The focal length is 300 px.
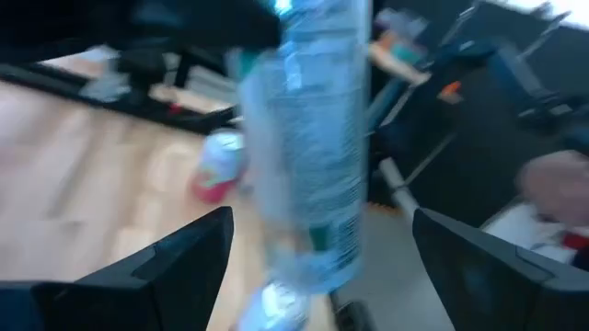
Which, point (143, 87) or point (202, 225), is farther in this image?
point (143, 87)

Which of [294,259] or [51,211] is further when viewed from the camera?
[51,211]

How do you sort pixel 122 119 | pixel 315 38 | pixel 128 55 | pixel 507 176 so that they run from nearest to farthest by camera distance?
pixel 315 38, pixel 128 55, pixel 122 119, pixel 507 176

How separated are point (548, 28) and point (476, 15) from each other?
2.079 feet

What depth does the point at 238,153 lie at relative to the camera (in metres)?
0.48

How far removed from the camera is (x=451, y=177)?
2.46 m

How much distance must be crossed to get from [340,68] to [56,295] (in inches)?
4.63

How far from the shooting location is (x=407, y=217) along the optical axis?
104.76 inches

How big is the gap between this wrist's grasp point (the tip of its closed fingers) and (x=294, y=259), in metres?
0.07

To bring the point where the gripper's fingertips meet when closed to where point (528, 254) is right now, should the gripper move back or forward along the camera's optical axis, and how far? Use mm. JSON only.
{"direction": "back", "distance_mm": 39}

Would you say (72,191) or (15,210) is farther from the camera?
(72,191)

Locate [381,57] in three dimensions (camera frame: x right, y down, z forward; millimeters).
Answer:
(678, -893, 2384)

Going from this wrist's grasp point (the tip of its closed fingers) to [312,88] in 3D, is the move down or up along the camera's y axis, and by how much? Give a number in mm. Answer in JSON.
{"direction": "up", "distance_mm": 53}

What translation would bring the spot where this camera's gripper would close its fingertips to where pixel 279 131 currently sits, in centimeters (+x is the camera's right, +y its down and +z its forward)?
(-1.8, -3.6, 2.8)

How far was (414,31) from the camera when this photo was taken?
2.80 metres

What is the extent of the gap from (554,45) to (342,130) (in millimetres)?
2874

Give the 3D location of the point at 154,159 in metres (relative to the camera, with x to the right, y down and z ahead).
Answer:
(-0.262, -0.017, 0.546)

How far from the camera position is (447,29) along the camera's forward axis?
9.221 ft

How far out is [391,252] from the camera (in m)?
2.18

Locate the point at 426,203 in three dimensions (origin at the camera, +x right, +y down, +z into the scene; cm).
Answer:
(115.0, 31.1, 263.9)

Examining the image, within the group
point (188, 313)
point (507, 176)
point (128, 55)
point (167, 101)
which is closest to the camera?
point (188, 313)

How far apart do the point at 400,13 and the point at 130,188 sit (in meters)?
3.13

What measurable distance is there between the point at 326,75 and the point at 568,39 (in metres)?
2.87

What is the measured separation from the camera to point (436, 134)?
261.4cm

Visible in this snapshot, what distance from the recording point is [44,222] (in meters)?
0.38

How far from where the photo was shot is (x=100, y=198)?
0.44 metres

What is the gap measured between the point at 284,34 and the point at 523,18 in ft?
10.11
